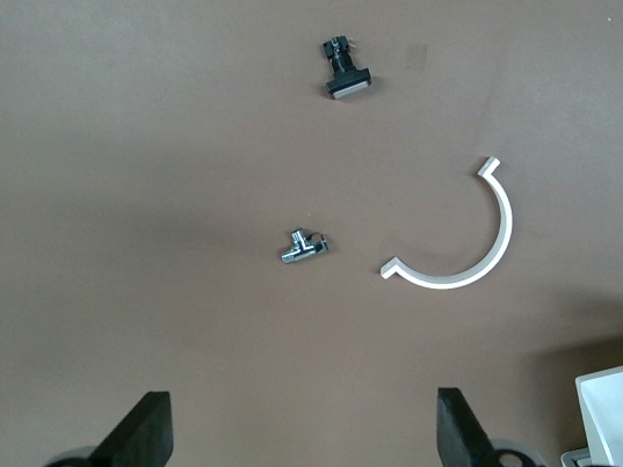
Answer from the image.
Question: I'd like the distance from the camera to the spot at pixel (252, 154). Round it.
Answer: Roughly 22 inches

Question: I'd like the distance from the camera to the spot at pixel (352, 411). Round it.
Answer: Roughly 25 inches

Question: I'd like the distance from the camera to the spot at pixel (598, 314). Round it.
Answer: Roughly 22 inches

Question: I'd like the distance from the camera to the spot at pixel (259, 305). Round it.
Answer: Roughly 24 inches

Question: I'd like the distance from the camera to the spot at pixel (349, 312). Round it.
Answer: Roughly 23 inches

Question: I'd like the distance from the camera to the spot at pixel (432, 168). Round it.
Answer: Roughly 21 inches

